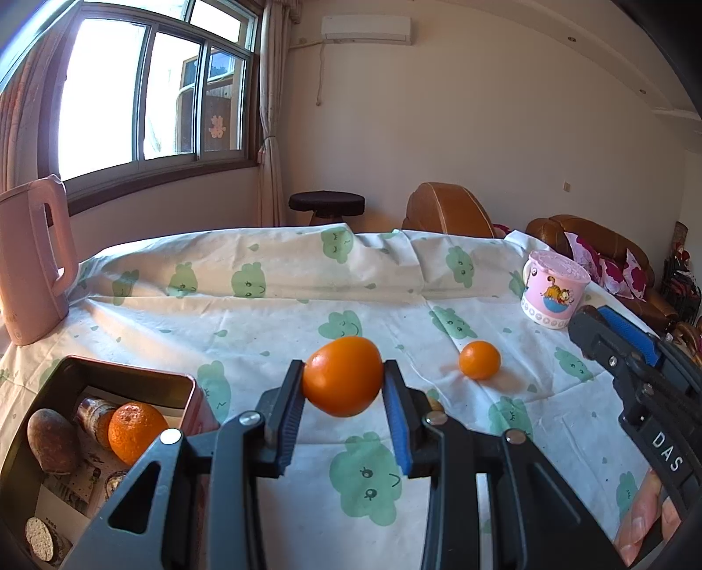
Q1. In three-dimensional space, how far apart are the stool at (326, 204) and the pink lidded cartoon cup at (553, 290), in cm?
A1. around 178.3 cm

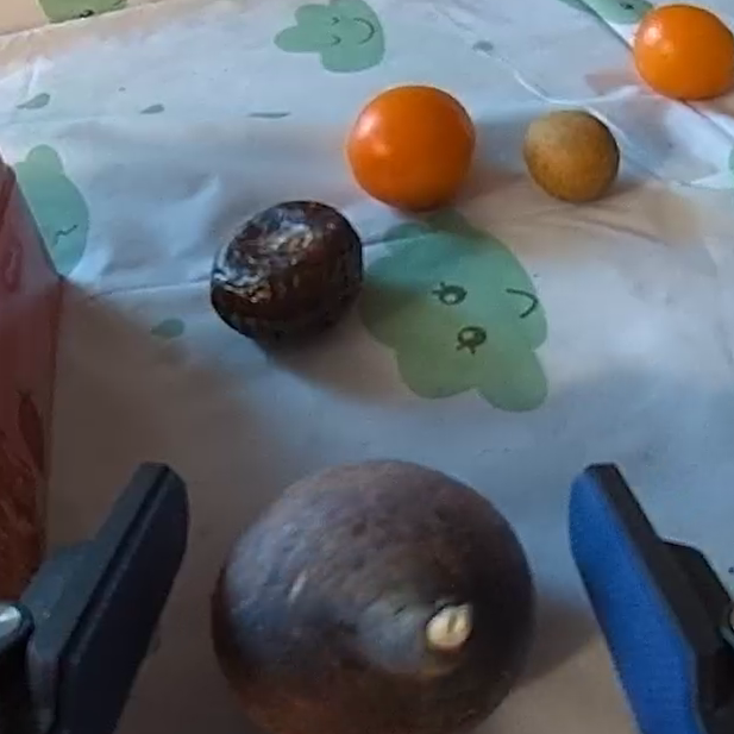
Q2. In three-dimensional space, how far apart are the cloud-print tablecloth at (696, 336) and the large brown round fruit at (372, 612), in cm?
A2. around 11.8 cm

